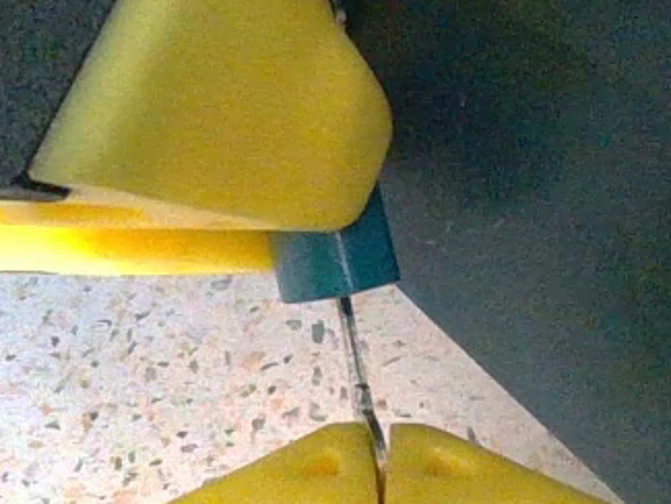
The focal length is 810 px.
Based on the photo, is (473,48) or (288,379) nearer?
(473,48)

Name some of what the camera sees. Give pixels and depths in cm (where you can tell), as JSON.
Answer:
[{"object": "padlock", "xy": [337, 257], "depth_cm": 9.5}, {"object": "key", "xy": [360, 383]}]

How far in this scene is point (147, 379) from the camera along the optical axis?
7.00 inches

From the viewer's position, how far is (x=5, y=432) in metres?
0.182

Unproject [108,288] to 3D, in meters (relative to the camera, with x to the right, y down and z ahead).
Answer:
(-0.053, 0.008, 0.193)

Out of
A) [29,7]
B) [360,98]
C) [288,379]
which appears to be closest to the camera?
[29,7]

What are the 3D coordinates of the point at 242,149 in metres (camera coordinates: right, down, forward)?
(-0.009, -0.010, 0.076)

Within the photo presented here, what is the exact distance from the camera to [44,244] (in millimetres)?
95

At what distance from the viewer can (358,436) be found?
88mm

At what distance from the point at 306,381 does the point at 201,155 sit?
0.100m

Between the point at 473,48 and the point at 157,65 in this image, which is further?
the point at 473,48

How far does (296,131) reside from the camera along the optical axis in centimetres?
8.1

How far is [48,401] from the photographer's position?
7.18 inches

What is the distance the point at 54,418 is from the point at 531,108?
132 mm

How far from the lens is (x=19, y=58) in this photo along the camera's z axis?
6.4 cm

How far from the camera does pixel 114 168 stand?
6.7 cm

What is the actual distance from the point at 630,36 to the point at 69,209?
0.052 m

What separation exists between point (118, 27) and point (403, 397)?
10.8cm
